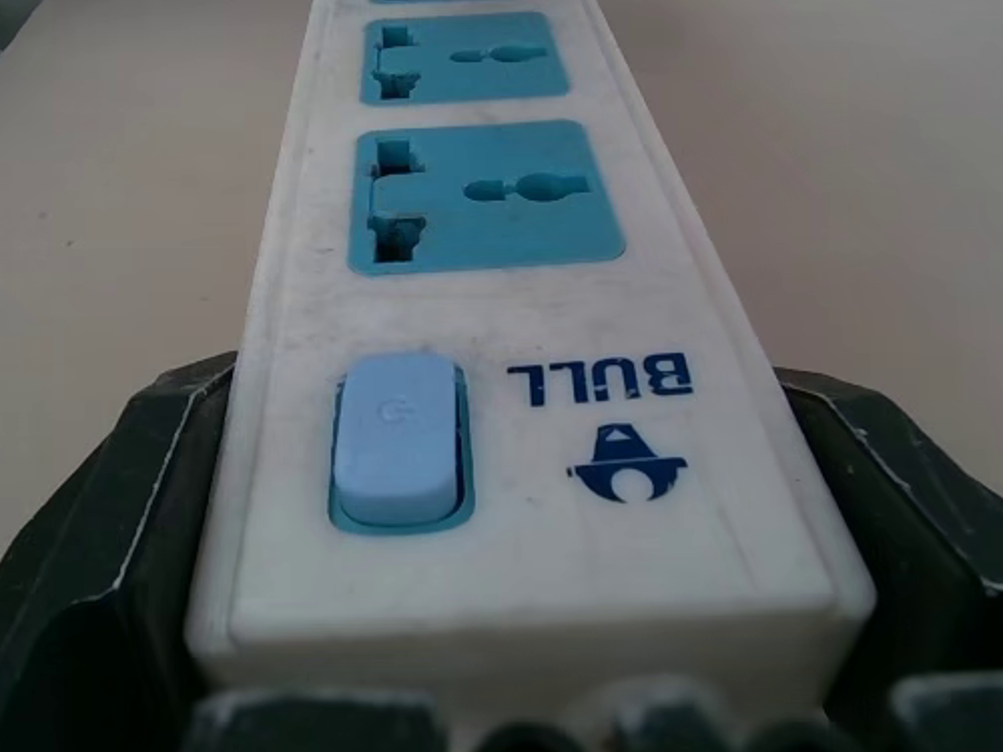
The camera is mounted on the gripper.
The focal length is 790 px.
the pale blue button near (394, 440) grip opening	10 mm
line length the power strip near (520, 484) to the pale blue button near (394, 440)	12 mm
